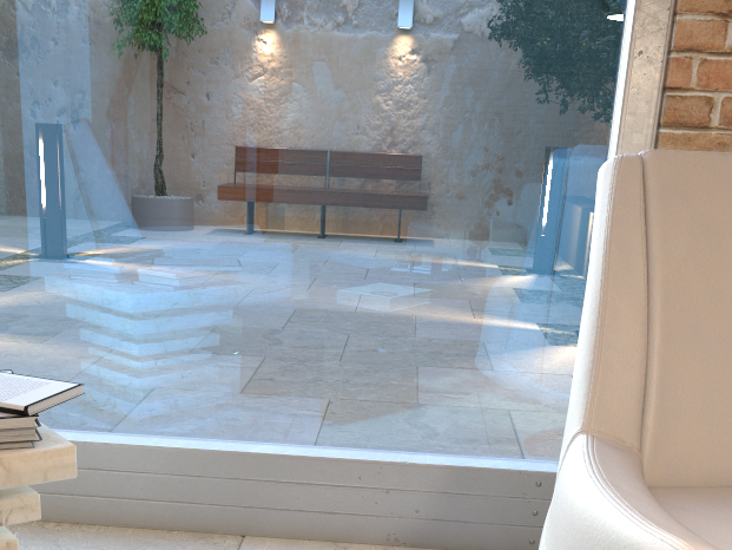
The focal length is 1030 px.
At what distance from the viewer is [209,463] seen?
8.35ft

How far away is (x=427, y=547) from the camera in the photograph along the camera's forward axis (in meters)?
2.55

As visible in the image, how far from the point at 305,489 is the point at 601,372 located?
0.95m

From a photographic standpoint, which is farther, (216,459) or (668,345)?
(216,459)

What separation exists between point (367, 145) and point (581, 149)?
0.49m

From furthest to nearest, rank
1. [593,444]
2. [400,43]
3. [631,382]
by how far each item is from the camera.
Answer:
1. [400,43]
2. [631,382]
3. [593,444]

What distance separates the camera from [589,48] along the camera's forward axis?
2449 mm

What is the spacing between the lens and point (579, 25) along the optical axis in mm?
2444

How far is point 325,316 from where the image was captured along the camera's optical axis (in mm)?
2551

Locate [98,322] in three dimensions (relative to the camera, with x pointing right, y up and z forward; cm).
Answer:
(-67, -12, 258)

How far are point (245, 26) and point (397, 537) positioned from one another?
4.12 feet

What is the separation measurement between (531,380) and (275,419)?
646mm

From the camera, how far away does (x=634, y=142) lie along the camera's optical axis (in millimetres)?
2406

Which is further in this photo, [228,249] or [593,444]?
[228,249]

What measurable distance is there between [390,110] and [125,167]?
0.64 meters

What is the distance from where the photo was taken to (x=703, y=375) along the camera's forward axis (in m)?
1.94

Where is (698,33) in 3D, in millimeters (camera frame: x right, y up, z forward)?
(697, 491, 2340)

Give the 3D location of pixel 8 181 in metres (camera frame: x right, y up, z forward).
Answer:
(-0.86, 0.22, 2.55)

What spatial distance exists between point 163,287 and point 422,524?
0.87 meters

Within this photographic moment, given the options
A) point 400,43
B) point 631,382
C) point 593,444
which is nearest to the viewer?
point 593,444

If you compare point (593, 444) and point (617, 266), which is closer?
point (593, 444)

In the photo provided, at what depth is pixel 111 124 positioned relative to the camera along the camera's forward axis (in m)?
2.52

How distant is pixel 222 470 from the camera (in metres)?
2.55
